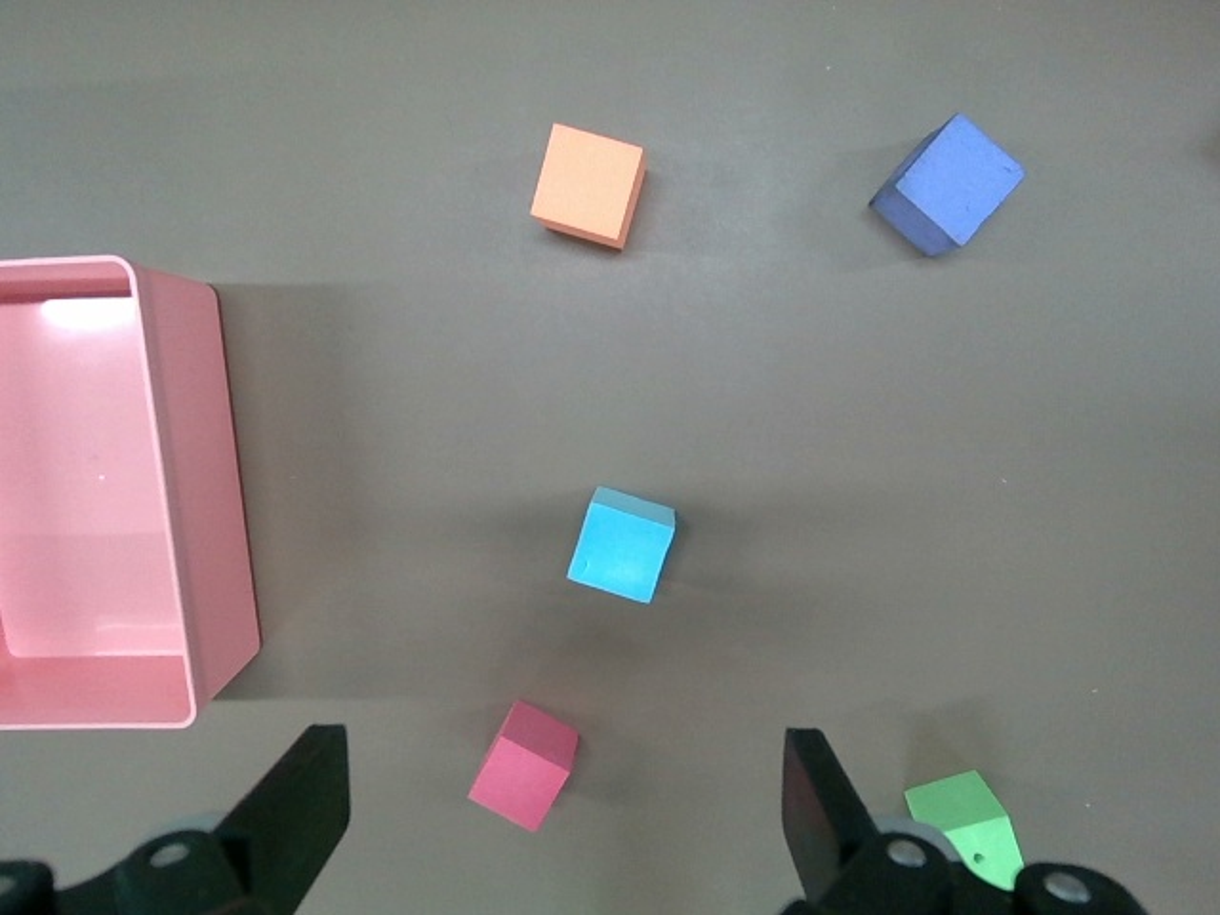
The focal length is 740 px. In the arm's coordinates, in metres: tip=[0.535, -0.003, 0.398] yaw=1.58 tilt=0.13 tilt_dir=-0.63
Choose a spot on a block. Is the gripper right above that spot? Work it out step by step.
Block: at (959, 176)
Where the gripper would land: (643, 446)
Gap right in the picture ≈ 0.203 m
Gap up in the picture ≈ 0.181 m
Picture right, in the arm's axes = (cos(yaw), sin(yaw)) = (cos(1.58), sin(1.58)) = (-0.009, 1.000)
Picture up, in the arm's axes = (-sin(yaw), cos(yaw)) = (-1.000, -0.009)
Move = gap right × picture right + gap up × picture up = 0.203 × (-0.009, 1.000) + 0.181 × (-1.000, -0.009) = (-0.183, 0.201) m
New position = tip + move = (0.535, -0.003) + (-0.183, 0.201) = (0.352, 0.198) m
Distance to move = √((-0.183)² + 0.201²) = 0.272 m
Lined up (within 0.02 m)? 0.272 ≥ 0.02, so no
